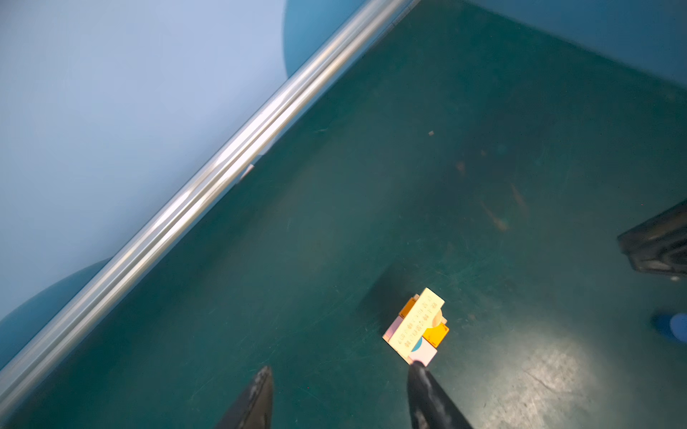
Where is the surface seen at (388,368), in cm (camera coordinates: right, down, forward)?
(6.7, 17.5, 33.0)

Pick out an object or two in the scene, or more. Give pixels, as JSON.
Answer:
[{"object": "dark-blue cylinder", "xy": [675, 326]}]

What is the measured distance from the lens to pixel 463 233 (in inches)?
14.31

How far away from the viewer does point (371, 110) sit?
452 mm

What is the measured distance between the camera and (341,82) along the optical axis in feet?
1.587

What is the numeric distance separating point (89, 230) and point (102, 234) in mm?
15

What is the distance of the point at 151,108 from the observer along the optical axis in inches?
11.98

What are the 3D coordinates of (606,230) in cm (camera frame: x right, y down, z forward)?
(36.9, -0.4, 33.1)

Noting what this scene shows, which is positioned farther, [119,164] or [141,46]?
[119,164]

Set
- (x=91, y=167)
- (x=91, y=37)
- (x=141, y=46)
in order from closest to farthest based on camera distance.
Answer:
(x=91, y=37), (x=141, y=46), (x=91, y=167)

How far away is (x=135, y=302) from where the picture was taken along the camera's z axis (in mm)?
429

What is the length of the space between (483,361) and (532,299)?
0.343 feet

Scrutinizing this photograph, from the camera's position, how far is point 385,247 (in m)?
0.377

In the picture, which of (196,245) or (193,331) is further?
(196,245)

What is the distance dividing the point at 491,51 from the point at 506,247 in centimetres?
34.9

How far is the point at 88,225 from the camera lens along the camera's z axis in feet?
1.084

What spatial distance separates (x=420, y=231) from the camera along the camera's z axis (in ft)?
1.232

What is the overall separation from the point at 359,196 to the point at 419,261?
13.9cm
